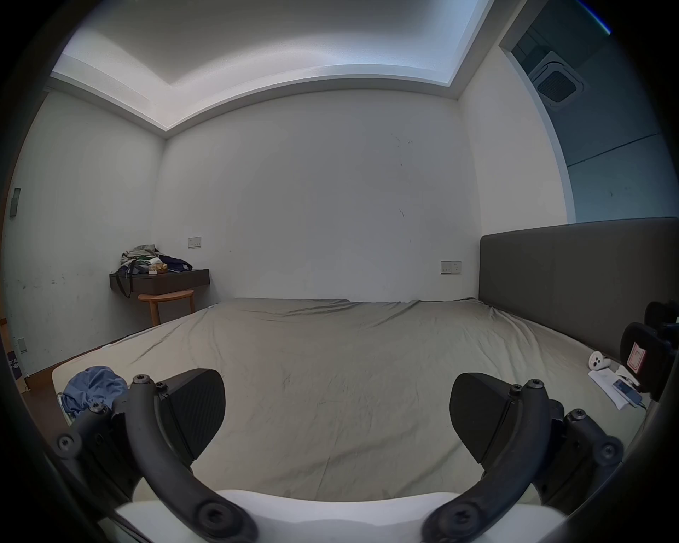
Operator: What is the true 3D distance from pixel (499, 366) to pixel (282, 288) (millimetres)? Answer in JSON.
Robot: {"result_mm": 1441}
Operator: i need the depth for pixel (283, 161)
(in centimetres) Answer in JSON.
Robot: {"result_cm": 143.2}
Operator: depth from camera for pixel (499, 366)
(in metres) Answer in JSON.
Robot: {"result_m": 0.468}
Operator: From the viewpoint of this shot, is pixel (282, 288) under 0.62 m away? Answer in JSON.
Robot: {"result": false}
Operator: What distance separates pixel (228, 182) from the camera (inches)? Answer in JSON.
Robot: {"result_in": 58.5}
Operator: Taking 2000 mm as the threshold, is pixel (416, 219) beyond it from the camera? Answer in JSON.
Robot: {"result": false}
